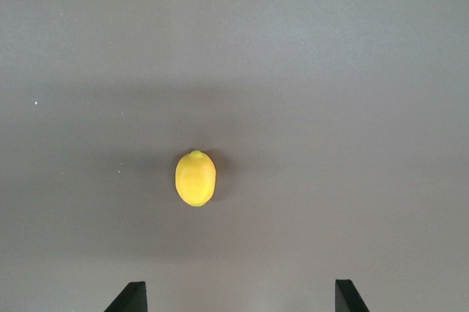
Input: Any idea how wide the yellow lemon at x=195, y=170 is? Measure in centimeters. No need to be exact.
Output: 6 centimeters
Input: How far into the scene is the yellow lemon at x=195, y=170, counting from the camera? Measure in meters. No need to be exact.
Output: 0.48 meters
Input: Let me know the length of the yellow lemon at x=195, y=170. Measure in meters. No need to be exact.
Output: 0.08 meters
